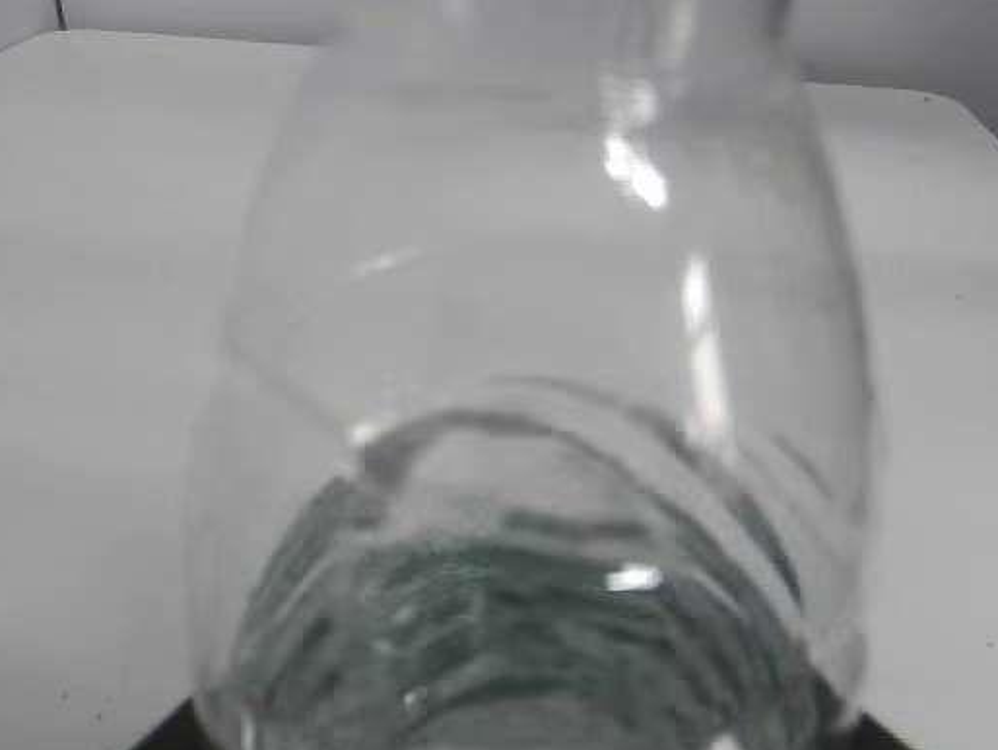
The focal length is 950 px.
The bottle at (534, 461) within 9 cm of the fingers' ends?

No

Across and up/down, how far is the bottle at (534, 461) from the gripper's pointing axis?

1.0 cm right, then 3.4 cm down

